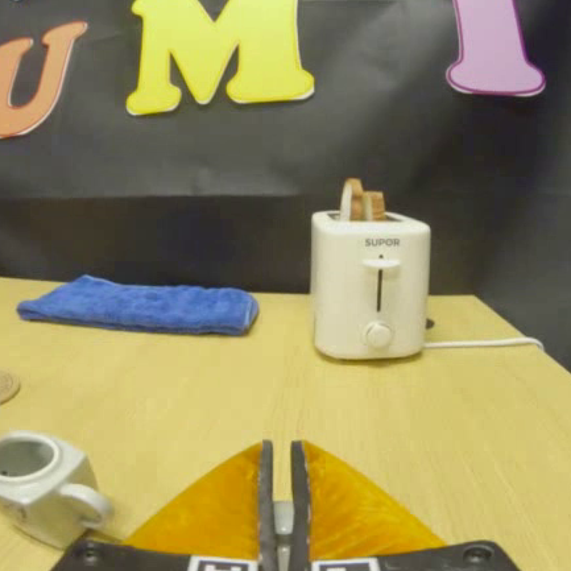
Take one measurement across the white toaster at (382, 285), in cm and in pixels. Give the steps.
True size ≈ 12.7 cm
Opposite edges: (310, 284), (427, 287)
Size in pixels = √((427 − 310)² + (287 − 284)²) = 117 px
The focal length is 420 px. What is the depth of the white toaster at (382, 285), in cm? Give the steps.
Depth = focal length × true size ÷ size in pixels = 420 × 12.7 ÷ 117 = 45.6 cm
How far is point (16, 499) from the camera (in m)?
0.14
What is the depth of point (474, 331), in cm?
52.0
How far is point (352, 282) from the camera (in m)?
0.43
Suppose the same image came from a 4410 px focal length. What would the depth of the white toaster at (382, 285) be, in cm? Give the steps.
Depth = focal length × true size ÷ size in pixels = 4410 × 12.7 ÷ 117 = 478.7 cm
